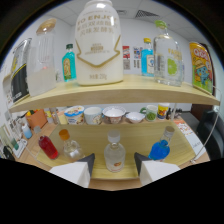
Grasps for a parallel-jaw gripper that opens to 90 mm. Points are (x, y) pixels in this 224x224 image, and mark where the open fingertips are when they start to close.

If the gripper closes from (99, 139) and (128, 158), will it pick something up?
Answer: Yes

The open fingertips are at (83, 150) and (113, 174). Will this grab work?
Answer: No

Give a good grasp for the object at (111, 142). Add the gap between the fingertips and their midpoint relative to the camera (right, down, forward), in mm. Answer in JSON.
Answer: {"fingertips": [[99, 139], [129, 158]], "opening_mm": 64, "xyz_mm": [1, 58, 133]}

